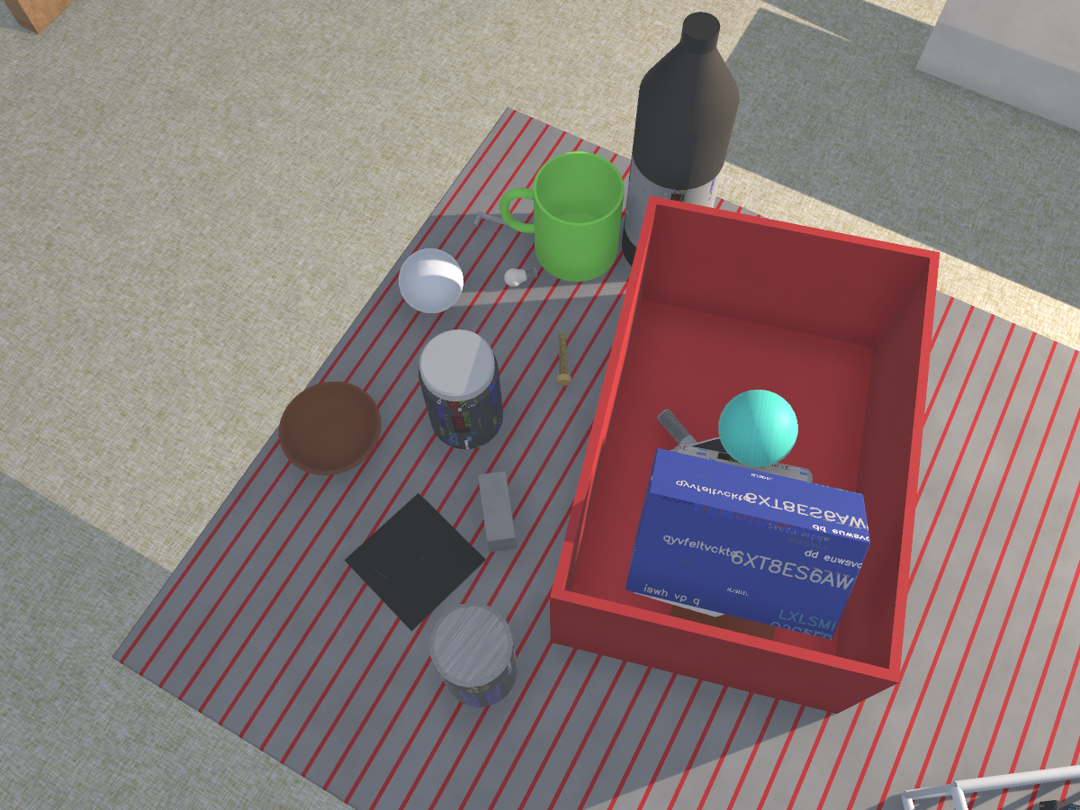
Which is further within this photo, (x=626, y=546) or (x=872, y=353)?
(x=872, y=353)

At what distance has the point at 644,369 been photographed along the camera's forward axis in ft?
3.297

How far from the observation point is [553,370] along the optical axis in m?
1.009

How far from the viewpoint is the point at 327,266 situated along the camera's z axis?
182.8 cm

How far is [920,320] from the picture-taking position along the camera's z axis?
84.7 centimetres

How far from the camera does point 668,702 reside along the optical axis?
87.0 cm

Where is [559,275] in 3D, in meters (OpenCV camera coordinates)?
(0.021, -0.138, 1.050)

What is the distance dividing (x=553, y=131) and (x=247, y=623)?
636 mm

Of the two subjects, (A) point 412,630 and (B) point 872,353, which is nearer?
(A) point 412,630

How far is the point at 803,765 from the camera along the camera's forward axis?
2.778 ft

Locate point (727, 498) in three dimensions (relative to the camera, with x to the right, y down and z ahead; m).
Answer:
(0.143, 0.071, 0.747)

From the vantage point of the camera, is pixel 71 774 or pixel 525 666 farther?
pixel 71 774

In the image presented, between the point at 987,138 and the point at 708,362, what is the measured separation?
1266 mm

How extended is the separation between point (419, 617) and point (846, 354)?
0.504m

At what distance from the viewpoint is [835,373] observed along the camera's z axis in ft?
3.283

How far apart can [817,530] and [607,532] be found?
0.251 meters

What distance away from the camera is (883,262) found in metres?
0.883
